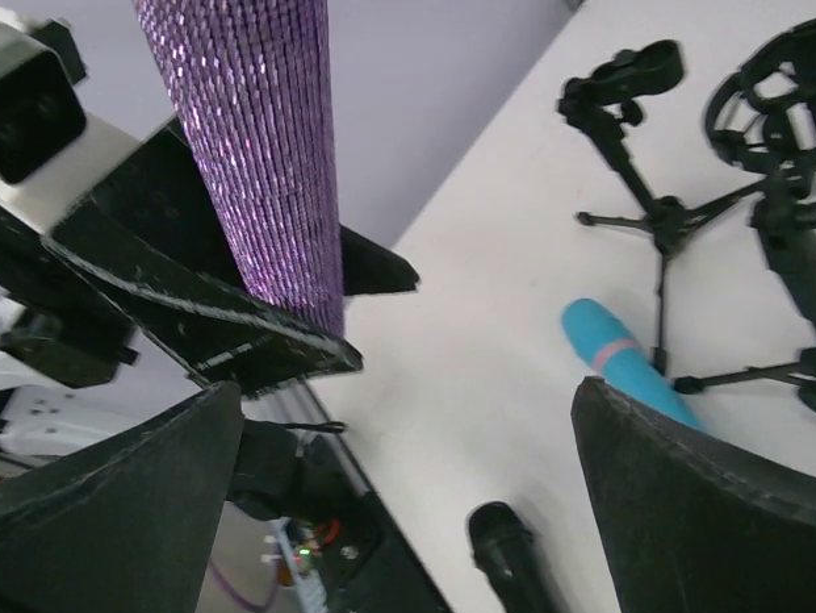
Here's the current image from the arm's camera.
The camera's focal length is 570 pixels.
1. The glittery purple microphone at (x=239, y=49): how far in front of the fingers, along the direction the hand points? Report lengths in cm.
3.7 centimetres
2. How much farther forward along the approach axis is the turquoise microphone at (x=603, y=342) than the fingertips? Report lengths in cm.
19.1 centimetres
3. To center the gripper on the glittery purple microphone at (x=239, y=49), go left or right?
left
4. left or right to line up w/ the turquoise microphone at (x=603, y=342)?
right
